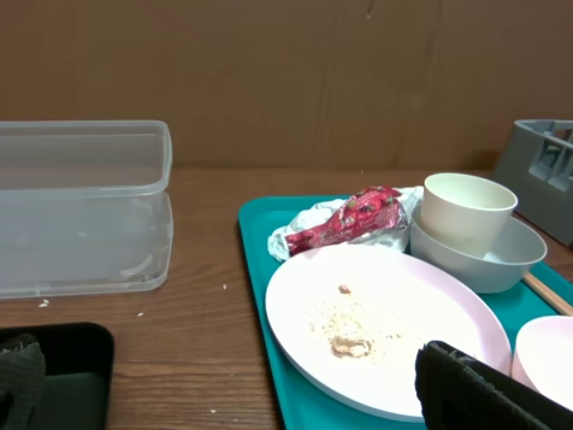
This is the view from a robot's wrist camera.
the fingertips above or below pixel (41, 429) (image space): above
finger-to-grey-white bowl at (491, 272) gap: 34.8 centimetres
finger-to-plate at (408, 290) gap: 31.3 centimetres
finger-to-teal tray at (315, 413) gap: 20.2 centimetres
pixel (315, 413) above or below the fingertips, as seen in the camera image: below
